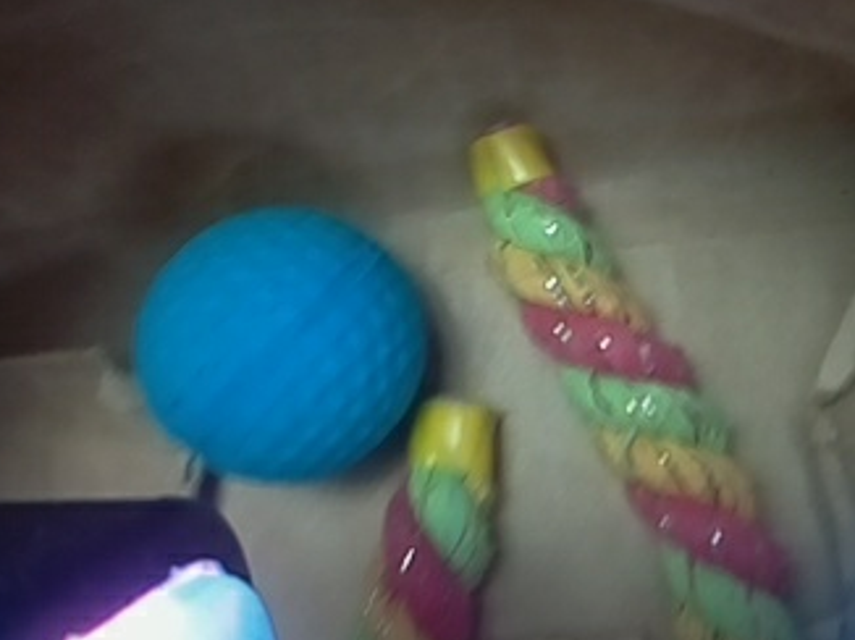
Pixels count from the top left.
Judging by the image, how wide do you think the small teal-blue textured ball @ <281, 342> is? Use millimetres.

Around 38 millimeters

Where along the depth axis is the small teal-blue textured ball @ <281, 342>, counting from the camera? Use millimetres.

Around 111 millimeters

